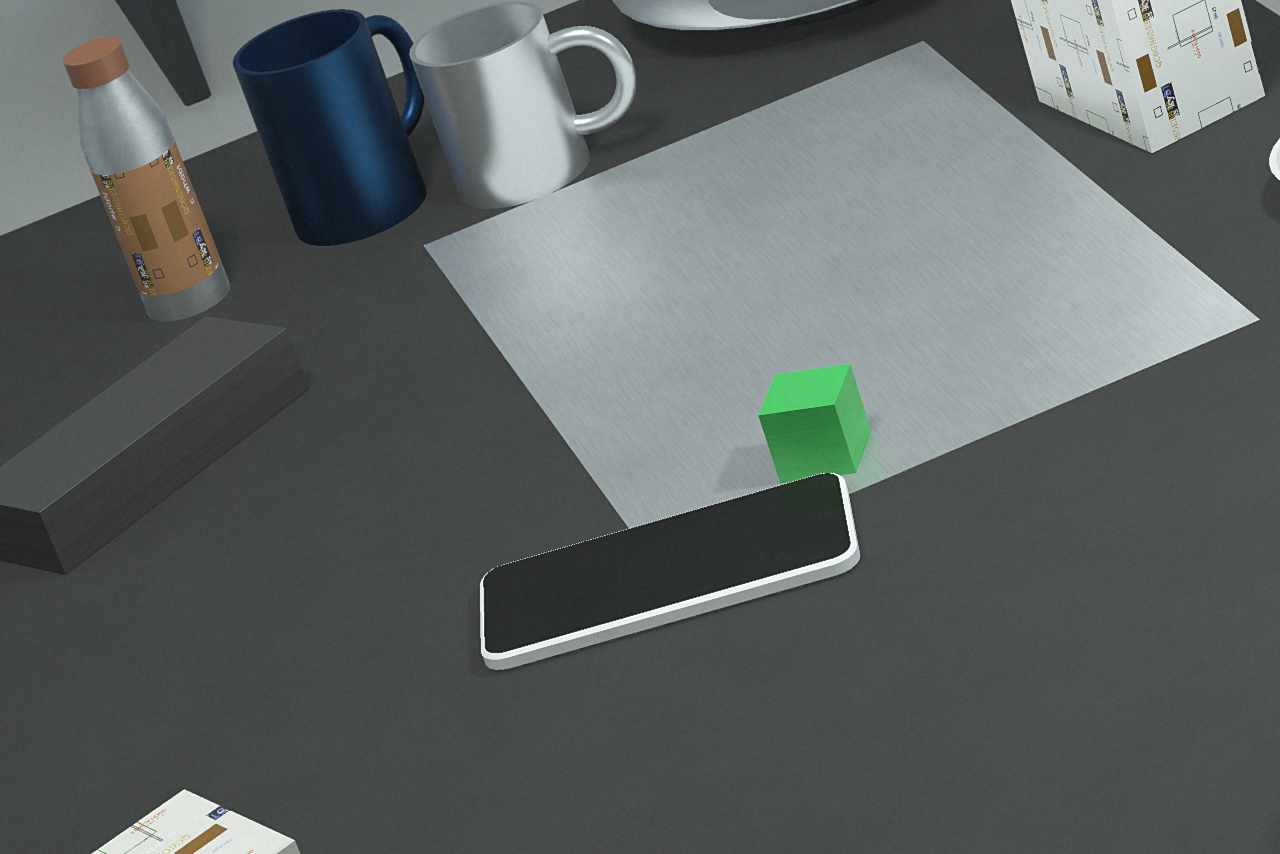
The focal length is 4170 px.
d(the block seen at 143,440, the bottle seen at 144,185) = 0.20 m.
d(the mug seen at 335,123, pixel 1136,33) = 0.42 m.
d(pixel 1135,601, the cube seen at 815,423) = 0.20 m.
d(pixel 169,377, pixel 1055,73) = 0.44 m.
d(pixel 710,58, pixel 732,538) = 0.53 m.
